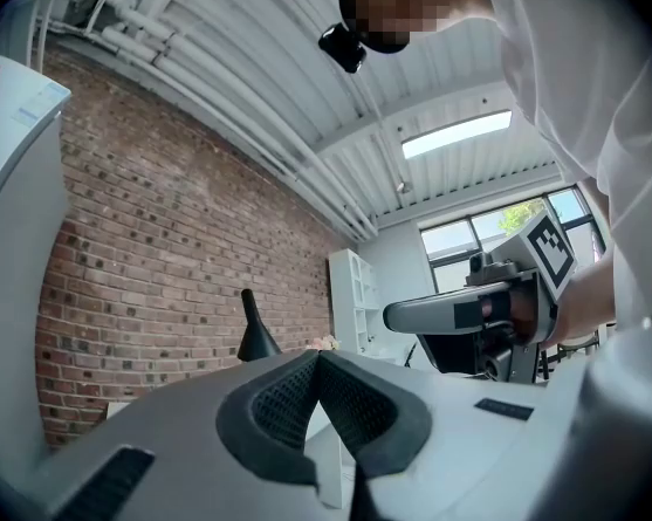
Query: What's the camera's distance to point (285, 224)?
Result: 1.62 m
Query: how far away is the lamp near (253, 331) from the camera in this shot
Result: 0.48 m
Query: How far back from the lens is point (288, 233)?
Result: 1.63 m
